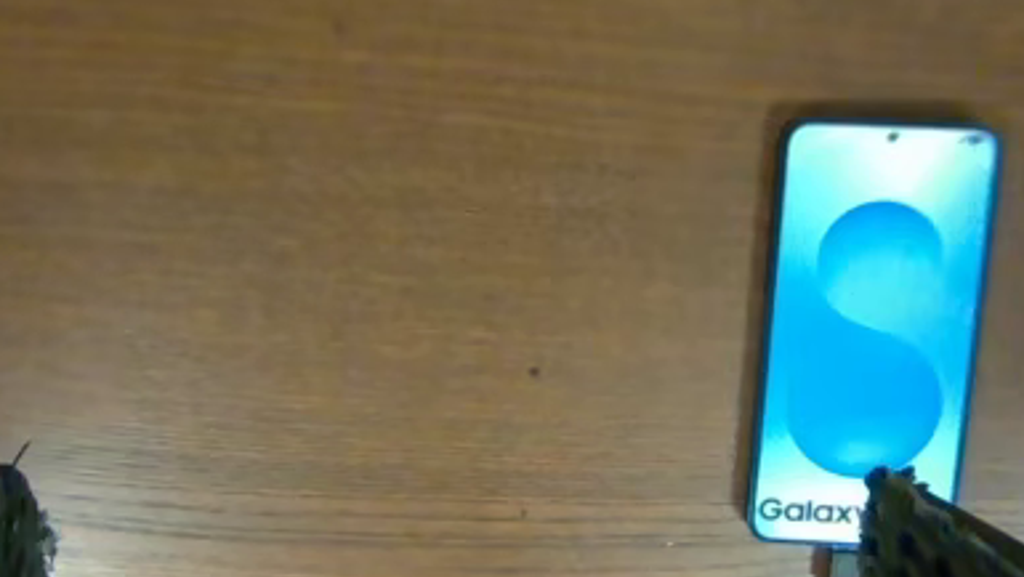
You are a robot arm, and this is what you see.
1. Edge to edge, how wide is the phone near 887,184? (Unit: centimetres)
7.6 centimetres or so.
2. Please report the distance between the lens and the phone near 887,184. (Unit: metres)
0.305 metres.
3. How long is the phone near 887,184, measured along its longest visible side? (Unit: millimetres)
Looks like 157 millimetres.
